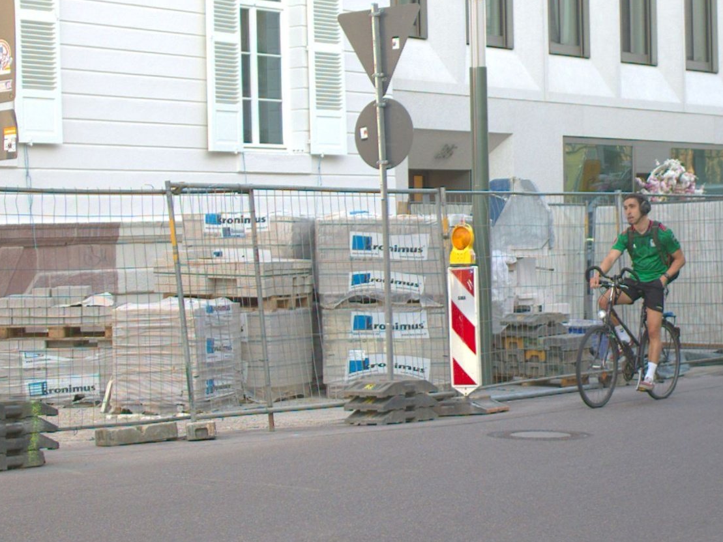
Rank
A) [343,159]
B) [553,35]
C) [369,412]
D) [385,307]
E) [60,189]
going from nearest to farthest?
[369,412]
[385,307]
[60,189]
[343,159]
[553,35]

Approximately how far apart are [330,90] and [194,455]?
1387 centimetres

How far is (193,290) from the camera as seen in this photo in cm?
2138

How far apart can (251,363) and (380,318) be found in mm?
1491

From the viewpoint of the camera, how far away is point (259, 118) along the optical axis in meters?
27.6

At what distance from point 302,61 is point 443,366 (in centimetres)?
855

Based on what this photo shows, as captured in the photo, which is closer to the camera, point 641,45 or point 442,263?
point 442,263

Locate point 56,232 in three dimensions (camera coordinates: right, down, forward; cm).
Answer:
(-333, -42, 2443)

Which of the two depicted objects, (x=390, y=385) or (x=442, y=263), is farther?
(x=442, y=263)

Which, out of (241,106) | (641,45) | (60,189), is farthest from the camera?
(641,45)

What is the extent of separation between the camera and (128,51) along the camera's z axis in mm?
25557

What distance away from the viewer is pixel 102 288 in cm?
2082

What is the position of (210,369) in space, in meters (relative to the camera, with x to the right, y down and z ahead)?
(-1.17, 0.75, 17.28)

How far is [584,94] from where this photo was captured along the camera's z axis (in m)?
35.8

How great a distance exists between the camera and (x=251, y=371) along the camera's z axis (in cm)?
2047

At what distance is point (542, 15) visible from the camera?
3503cm

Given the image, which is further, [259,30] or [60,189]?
[259,30]

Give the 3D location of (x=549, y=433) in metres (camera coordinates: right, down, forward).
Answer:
(1.42, 1.22, 16.82)

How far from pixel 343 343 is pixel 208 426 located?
494 centimetres

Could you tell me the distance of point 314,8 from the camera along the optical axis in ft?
94.9

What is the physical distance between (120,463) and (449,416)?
170 inches

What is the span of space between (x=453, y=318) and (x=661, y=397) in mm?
2328

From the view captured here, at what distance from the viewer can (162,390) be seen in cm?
1986
